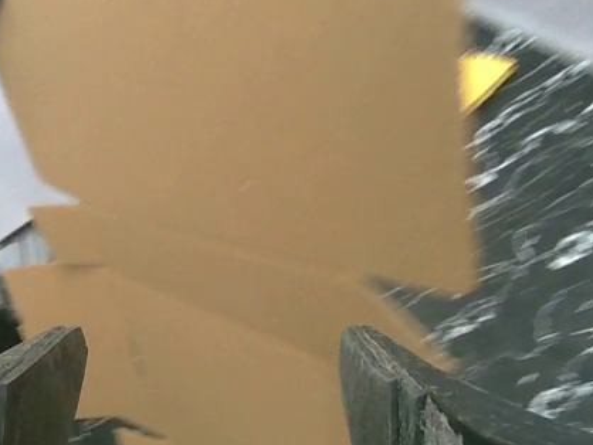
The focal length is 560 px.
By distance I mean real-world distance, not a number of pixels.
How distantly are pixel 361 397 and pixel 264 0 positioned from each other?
5.63 inches

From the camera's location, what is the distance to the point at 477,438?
0.240 ft

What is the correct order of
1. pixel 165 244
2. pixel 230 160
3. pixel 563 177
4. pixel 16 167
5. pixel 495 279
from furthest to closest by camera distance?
1. pixel 16 167
2. pixel 563 177
3. pixel 495 279
4. pixel 165 244
5. pixel 230 160

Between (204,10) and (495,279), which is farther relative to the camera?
(495,279)

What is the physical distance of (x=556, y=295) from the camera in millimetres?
504

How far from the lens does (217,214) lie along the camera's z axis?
0.934ft

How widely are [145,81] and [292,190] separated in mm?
95

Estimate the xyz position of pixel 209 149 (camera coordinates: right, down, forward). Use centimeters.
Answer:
(-4.1, -3.4, 26.4)

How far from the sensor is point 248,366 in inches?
13.53

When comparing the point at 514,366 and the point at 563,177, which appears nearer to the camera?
the point at 514,366

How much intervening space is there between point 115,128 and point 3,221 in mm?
733

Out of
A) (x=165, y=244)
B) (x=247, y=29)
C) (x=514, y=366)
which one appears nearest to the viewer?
(x=247, y=29)

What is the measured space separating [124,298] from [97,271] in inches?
1.26

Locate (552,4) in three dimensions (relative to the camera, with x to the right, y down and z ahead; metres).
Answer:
(0.297, -0.253, 0.704)

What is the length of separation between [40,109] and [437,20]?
0.28 metres

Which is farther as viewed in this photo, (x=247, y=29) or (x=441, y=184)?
(x=247, y=29)

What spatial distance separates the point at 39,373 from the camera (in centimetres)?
12.0

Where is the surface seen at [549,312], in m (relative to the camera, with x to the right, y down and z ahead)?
(0.217, 0.078, 0.497)

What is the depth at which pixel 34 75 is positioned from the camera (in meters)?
0.34

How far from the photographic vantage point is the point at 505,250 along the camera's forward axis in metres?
0.55

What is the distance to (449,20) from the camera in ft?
0.54

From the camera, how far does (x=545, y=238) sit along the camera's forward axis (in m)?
0.55

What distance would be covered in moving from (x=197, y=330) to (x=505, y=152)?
1.384 feet
